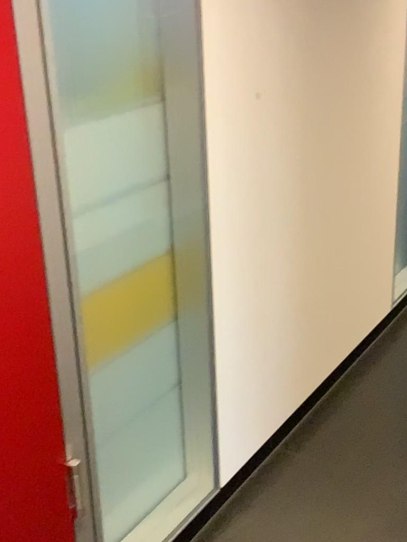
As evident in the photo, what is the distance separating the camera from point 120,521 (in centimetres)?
195

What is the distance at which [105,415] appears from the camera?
1.82 metres

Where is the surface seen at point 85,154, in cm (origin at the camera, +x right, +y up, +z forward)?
(-23, 23, 166)

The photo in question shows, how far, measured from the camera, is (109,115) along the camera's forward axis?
1.70 meters

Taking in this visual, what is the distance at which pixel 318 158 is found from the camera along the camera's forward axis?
2.33 meters

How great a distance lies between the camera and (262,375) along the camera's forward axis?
7.50 ft

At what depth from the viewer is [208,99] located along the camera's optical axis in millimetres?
1806

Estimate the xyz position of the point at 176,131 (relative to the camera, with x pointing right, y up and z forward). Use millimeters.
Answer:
(-59, 308, 1858)

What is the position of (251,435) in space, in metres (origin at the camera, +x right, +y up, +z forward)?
(0.13, -0.45, 2.30)

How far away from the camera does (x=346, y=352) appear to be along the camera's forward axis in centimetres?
278

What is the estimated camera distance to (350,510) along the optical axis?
2177mm

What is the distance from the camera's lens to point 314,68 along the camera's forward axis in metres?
2.21
